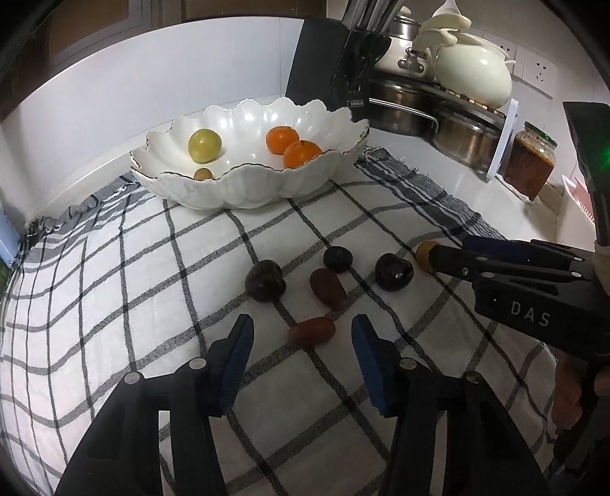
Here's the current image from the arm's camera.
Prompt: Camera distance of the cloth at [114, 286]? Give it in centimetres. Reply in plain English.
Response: The camera sees the cloth at [114, 286] at a depth of 16.3 cm.

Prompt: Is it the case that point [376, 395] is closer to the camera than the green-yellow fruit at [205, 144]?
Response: Yep

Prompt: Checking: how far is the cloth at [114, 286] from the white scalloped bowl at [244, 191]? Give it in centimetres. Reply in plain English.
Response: In the real scene, the cloth at [114, 286] and the white scalloped bowl at [244, 191] are separated by 14.9 cm, point to point.

